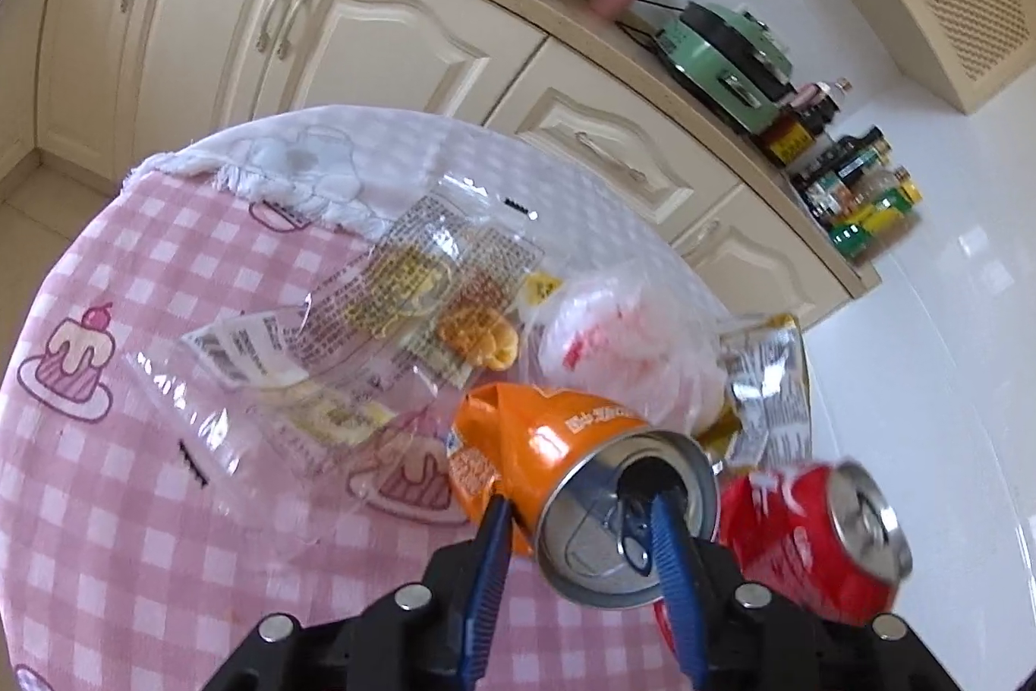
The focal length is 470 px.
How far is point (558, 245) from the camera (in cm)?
32.8
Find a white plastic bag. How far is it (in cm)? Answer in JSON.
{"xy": [629, 346], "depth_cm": 20.2}
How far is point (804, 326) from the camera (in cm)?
98.6
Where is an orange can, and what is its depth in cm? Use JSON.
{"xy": [568, 460], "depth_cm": 11.6}
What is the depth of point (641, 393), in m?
0.212
